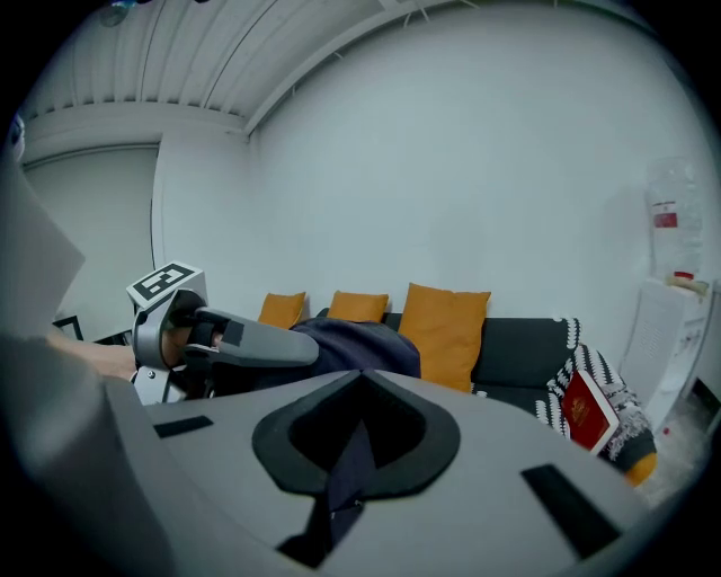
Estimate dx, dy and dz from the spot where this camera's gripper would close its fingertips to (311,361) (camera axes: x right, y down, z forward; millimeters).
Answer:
(-34, 8, 21)

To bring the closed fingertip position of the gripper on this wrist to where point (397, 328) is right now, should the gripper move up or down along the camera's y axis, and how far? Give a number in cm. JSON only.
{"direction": "down", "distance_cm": 18.8}

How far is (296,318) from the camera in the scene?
1.29 m

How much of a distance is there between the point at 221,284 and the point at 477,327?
2.01 meters

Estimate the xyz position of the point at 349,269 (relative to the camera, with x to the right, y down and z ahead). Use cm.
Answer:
(-7.9, -10.2, 110.2)

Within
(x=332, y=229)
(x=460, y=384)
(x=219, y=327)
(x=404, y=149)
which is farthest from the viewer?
(x=332, y=229)

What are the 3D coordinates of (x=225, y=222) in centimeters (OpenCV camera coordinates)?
(-138.9, -64.4, 140.9)

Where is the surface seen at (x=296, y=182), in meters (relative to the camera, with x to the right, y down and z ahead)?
(-0.540, -0.861, 1.237)

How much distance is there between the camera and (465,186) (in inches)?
26.37

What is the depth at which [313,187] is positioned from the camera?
3.773 ft

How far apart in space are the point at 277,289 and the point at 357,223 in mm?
1079

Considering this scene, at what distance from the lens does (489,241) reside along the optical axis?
66.5 cm

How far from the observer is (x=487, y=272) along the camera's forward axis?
27.27 inches

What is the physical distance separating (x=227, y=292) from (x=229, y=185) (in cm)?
114.5

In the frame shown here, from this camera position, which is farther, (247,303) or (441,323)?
(247,303)

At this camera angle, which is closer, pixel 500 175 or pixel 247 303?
pixel 500 175

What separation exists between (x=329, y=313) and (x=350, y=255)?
15.49 inches

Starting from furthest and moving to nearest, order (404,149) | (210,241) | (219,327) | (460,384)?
1. (210,241)
2. (404,149)
3. (460,384)
4. (219,327)

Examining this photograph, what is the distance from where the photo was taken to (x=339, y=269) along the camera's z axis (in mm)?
1146

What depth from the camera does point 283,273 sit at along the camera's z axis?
1.50 m

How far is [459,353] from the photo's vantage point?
0.58m

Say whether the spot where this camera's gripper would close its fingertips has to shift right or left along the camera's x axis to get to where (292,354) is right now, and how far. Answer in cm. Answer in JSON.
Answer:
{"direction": "left", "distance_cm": 4.6}

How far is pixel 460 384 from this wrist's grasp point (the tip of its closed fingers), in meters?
0.67

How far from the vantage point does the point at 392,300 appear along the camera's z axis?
3.223ft

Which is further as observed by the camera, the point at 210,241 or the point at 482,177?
the point at 210,241

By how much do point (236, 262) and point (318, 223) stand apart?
1.05 meters

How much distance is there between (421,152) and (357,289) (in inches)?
34.64
